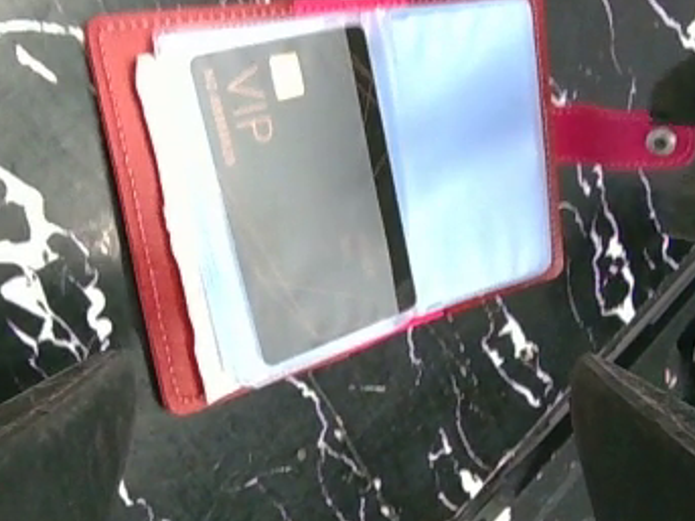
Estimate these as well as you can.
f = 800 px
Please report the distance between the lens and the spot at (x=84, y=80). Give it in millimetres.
195 mm
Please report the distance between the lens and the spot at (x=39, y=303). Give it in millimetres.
194 mm
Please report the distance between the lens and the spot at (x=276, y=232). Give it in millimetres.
217 mm
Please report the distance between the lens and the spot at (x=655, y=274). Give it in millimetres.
344 mm
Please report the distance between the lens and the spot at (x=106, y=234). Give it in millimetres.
202 mm
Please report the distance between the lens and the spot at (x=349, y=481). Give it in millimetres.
255 mm
